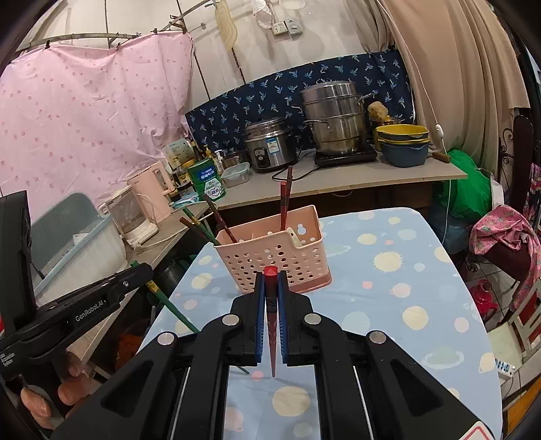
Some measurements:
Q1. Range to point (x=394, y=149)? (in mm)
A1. About 660 millimetres.

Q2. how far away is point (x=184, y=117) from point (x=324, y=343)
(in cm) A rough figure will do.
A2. I get 156 centimetres.

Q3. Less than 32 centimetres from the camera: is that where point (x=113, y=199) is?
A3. no

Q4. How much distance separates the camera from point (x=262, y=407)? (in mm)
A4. Roughly 219 millimetres.

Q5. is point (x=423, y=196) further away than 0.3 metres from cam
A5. yes

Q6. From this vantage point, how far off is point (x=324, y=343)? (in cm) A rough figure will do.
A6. Roughly 6 centimetres from the viewpoint.

